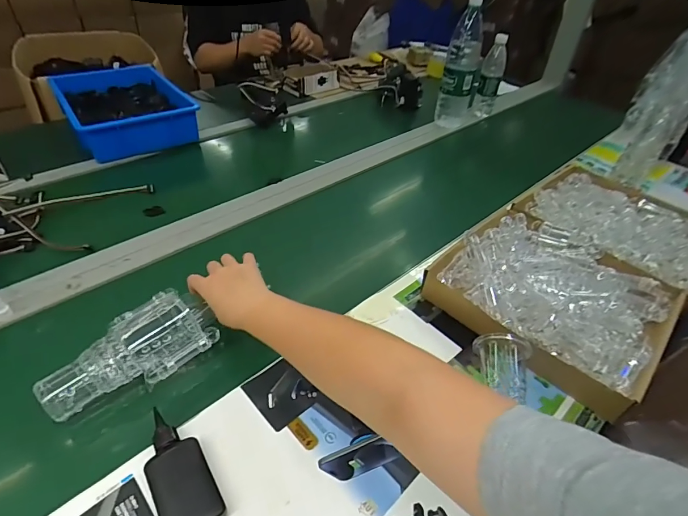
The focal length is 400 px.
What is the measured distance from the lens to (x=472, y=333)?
1.936 ft

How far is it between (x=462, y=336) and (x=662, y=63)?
3.760 ft

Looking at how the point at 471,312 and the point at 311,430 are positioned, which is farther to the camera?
the point at 471,312

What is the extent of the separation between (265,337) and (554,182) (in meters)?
0.748

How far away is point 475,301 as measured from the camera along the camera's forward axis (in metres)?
0.580

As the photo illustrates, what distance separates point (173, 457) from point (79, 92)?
115.1 centimetres

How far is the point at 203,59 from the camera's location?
1.484 meters

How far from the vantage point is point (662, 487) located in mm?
194

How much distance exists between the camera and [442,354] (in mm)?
557

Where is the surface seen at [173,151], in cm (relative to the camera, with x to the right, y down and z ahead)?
(-44.6, -28.0, 103.4)

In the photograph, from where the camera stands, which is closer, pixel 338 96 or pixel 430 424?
pixel 430 424

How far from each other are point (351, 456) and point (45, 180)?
0.842 meters

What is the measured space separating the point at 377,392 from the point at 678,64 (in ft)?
4.479

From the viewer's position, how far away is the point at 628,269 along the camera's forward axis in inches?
25.96

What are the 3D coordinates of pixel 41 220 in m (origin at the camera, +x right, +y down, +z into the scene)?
(-0.564, -0.069, 0.736)

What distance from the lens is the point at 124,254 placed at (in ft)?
2.200

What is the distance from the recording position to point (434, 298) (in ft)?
2.043

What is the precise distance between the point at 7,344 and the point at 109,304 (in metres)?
0.130

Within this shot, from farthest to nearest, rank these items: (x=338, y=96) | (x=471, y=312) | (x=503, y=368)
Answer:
(x=338, y=96) → (x=471, y=312) → (x=503, y=368)

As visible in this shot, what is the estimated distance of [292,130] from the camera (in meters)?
1.479

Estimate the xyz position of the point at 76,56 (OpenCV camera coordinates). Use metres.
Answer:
(-0.953, -0.716, 1.408)

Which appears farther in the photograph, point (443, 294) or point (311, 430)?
point (443, 294)

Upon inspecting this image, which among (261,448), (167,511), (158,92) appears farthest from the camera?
(158,92)
